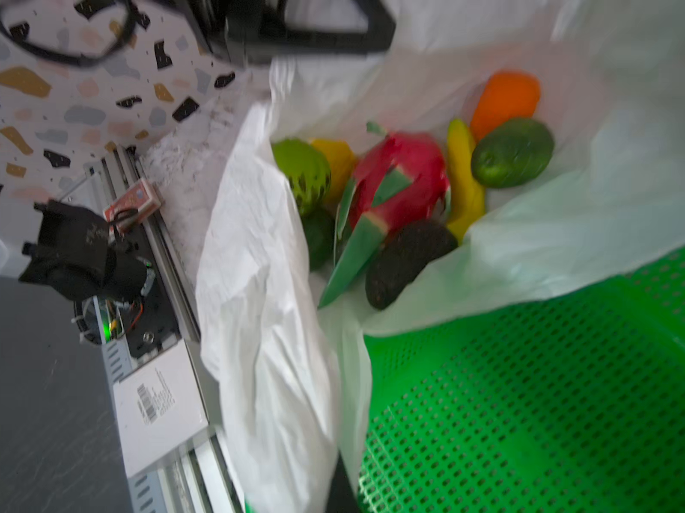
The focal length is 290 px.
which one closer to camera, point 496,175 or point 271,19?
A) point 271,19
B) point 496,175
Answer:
A
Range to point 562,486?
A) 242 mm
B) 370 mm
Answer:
A
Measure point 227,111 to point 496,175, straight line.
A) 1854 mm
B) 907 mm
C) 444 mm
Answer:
C
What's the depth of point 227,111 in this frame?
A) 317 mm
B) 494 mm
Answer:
B
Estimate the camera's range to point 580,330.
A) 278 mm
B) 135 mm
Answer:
A
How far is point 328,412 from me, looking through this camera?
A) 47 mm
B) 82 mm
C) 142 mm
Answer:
B
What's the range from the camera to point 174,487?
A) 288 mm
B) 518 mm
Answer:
A
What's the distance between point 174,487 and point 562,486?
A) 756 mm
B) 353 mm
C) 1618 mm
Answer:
B
